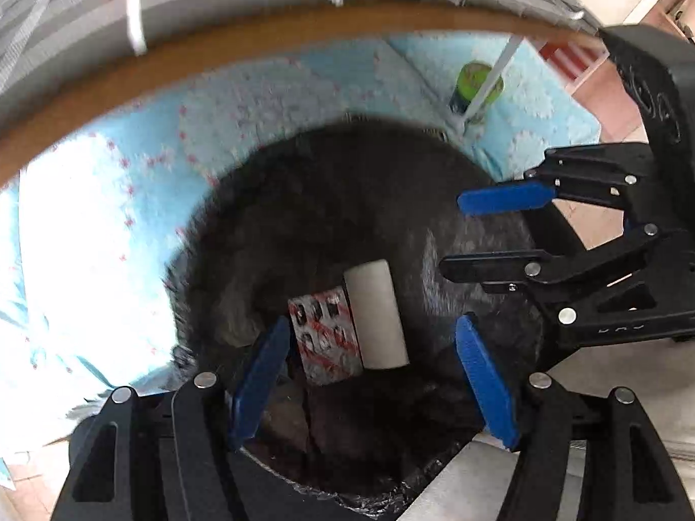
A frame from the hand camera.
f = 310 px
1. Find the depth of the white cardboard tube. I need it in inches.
11.2 in
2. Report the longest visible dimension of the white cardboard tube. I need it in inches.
4.0 in
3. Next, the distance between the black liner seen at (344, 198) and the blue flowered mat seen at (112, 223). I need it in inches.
10.1 in
